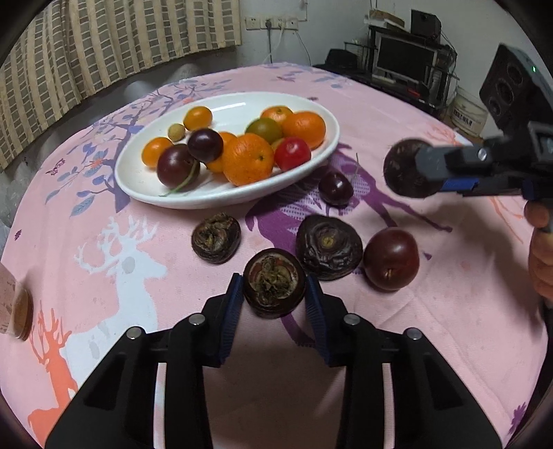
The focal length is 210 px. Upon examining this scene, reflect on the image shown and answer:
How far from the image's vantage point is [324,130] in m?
0.198

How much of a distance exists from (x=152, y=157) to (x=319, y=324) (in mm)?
219

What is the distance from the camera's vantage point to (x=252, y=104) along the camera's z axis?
289 mm

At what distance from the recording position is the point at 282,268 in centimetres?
11.5

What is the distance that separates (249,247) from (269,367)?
0.084m

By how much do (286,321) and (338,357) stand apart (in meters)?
0.057

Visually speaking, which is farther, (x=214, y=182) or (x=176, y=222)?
(x=214, y=182)

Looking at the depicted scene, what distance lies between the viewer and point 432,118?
0.316 m

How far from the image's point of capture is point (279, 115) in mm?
215

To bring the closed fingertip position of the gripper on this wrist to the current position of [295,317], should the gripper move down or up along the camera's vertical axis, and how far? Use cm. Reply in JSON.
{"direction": "down", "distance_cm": 1.9}

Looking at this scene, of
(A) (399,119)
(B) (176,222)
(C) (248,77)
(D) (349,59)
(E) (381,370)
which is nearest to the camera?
(E) (381,370)

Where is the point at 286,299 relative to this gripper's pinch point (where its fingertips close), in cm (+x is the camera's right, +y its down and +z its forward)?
(0.7, 0.4, -2.1)

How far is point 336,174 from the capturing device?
166mm

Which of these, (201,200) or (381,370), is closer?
(381,370)

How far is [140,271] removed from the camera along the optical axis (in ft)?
0.455

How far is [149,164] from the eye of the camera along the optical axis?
19.7cm

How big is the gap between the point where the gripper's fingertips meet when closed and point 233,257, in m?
0.036

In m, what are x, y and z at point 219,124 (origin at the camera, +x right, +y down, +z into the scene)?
(-0.078, -0.148, 0.272)

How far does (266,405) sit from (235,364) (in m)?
0.030

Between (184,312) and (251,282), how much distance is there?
5.2cm

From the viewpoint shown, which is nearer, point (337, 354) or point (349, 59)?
point (337, 354)

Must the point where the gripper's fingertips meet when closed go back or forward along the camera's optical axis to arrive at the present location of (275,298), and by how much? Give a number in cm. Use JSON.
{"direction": "back", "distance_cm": 2.1}

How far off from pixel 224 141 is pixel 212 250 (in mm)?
94

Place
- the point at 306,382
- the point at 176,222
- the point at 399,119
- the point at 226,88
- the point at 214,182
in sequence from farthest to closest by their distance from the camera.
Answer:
the point at 226,88
the point at 399,119
the point at 214,182
the point at 176,222
the point at 306,382

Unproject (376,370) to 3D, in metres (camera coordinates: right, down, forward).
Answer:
(0.033, 0.045, 0.050)

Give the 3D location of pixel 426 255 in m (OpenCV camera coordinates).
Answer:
(0.123, 0.023, 0.138)

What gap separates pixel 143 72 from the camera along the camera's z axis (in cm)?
65.6
